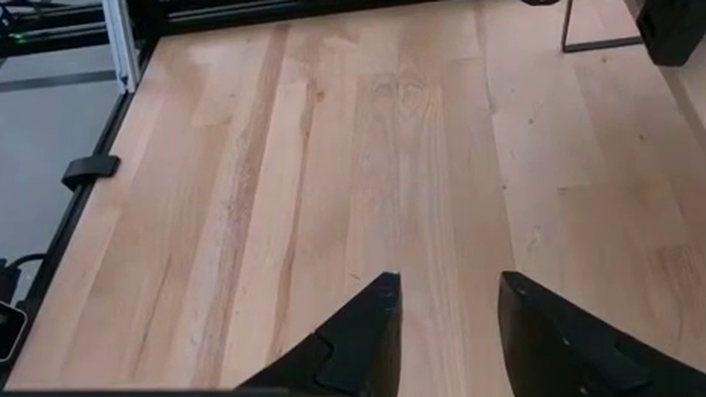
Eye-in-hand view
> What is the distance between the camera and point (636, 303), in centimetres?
34.7 cm
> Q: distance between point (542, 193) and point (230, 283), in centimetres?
28.4 cm
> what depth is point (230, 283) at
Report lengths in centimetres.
43.7 cm
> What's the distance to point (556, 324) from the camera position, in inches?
2.9 in
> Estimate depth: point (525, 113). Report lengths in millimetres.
481 mm
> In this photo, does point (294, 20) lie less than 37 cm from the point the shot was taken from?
Nope
